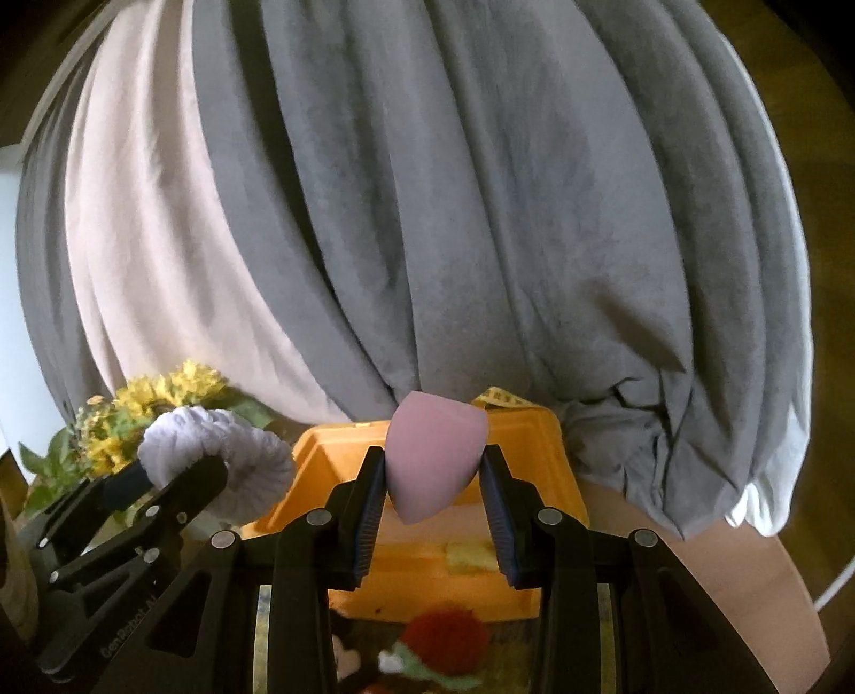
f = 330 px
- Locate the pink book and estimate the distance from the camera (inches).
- Not in view
- Quick check: width of the pink teardrop sponge? Measure in inches.
- 1.3 in
- At which pixel can you see the orange box, and how far away, in inches?
- 331,459, 15.6 in
